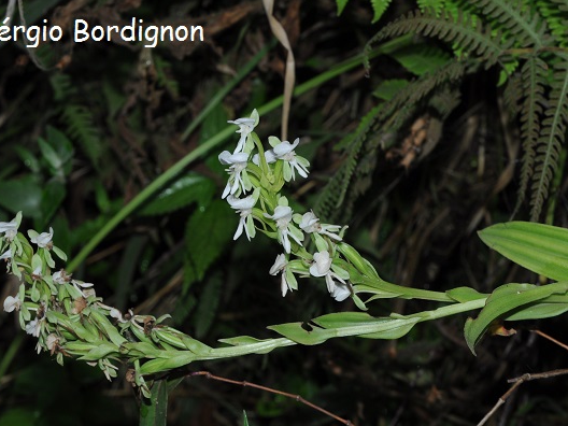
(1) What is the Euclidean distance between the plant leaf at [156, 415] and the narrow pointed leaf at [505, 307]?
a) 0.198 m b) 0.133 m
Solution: b)
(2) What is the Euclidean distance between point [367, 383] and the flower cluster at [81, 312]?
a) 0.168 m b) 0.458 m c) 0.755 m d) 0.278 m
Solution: d)
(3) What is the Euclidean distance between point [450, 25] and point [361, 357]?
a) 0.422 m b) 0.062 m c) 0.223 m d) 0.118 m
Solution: c)
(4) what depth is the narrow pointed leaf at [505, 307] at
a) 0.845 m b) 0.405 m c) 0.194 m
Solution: b)
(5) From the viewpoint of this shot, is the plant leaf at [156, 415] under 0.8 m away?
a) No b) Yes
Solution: b)
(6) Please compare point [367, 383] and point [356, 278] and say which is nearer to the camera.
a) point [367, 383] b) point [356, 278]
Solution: b)
